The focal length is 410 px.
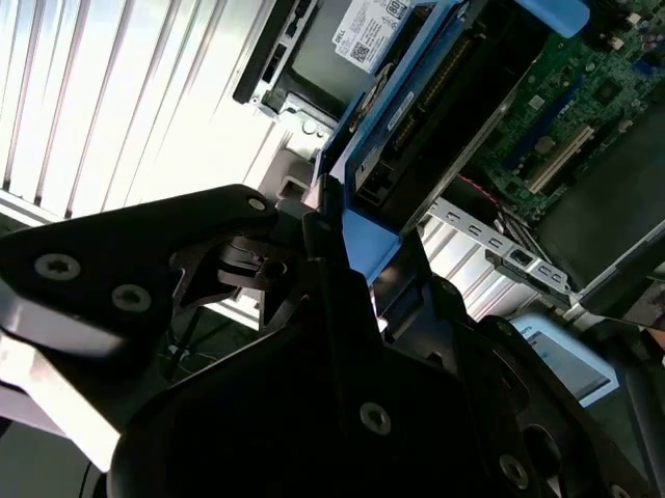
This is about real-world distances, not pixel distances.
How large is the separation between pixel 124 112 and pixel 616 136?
543 millimetres

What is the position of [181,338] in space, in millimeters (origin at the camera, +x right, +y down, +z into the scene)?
(-512, 314, 1399)

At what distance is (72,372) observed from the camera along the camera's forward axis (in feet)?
0.207

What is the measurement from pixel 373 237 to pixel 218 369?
84mm

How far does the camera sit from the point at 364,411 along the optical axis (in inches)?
2.62

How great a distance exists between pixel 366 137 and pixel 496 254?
0.261m

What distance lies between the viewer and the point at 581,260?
0.407 metres

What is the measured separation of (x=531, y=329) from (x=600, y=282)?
0.744 feet

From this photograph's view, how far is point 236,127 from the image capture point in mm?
467

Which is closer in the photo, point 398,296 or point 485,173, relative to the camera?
point 398,296

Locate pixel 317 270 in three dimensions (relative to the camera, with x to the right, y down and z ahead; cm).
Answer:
(-0.3, 0.5, 9.4)

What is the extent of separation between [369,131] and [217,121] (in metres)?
0.354

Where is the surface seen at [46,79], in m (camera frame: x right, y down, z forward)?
(-0.314, -0.185, 0.448)

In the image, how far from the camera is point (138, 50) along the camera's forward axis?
1.406 feet

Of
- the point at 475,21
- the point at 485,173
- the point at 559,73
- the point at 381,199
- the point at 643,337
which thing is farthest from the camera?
the point at 643,337

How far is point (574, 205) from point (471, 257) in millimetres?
140

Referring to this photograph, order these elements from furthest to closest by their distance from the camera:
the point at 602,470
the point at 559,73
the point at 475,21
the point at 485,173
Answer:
the point at 485,173 > the point at 559,73 > the point at 475,21 > the point at 602,470

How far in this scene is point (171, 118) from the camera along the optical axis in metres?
0.465

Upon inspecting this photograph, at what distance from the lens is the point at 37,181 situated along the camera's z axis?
0.512m

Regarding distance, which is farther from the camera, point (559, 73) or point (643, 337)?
point (643, 337)

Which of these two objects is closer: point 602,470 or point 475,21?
point 602,470

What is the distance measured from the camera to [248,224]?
4.00 inches

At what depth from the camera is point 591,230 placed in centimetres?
41.2
